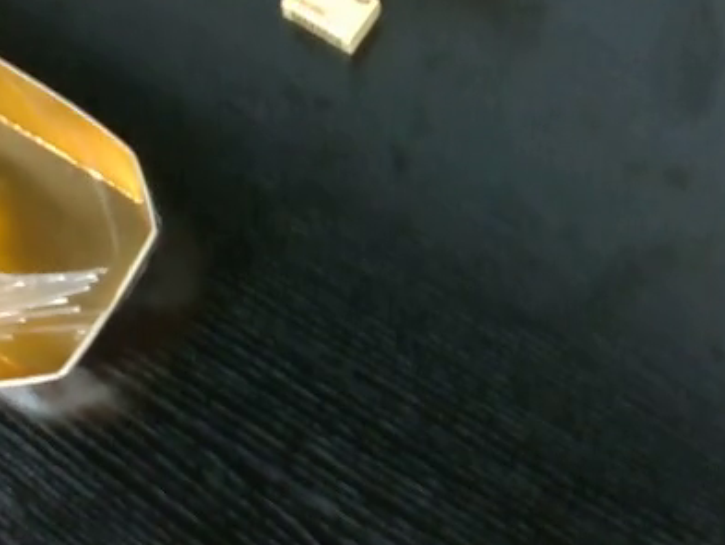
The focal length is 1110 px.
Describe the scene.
A dark, wood-grained surface fills most of the view. At the left edge is part of an angular, open gold container with some clear, shiny strips inside. A small pale yellow block is partly visible at the top.
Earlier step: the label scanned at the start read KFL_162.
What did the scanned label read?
The scanned label read KFL_162.
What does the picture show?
It shows a dark surface with part of a gold container at the left and a small pale block at the top edge.
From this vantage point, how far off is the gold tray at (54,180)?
40.0 cm
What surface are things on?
A black wood-grained surface
